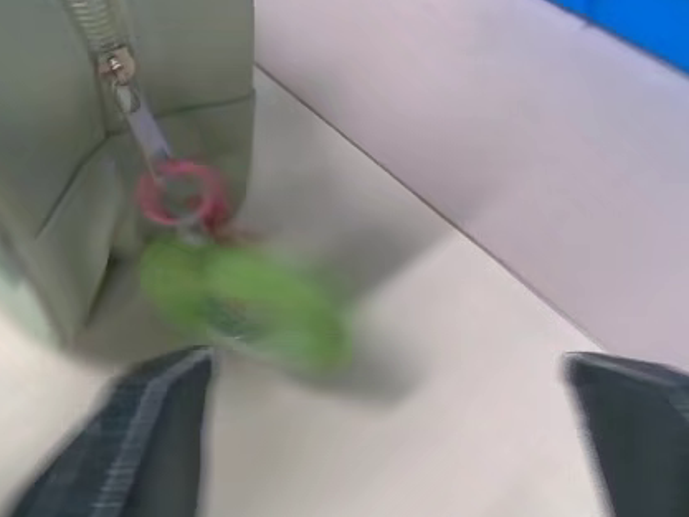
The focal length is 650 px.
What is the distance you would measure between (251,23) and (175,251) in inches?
2.91

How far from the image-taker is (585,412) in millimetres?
98

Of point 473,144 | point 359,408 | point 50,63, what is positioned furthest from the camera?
point 473,144

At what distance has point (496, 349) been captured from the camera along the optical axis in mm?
240

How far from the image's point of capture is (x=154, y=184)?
0.202 metres

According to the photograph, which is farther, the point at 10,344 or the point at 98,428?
the point at 10,344

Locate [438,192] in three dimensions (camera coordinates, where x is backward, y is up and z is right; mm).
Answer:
(-287, 28, 41)

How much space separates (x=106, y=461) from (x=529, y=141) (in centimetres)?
28.3

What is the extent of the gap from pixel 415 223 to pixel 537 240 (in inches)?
2.06

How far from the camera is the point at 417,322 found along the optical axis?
24.3 centimetres

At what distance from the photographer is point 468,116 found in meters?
0.320

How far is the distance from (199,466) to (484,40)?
1.059 ft

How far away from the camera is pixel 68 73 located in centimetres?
16.7

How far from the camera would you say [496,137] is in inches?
12.32

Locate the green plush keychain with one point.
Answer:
[245, 303]

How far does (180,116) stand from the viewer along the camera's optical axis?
0.677 feet

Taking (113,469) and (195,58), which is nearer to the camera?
(113,469)

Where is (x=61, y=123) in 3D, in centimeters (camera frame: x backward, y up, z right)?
(-17.1, 3.5, -7.3)
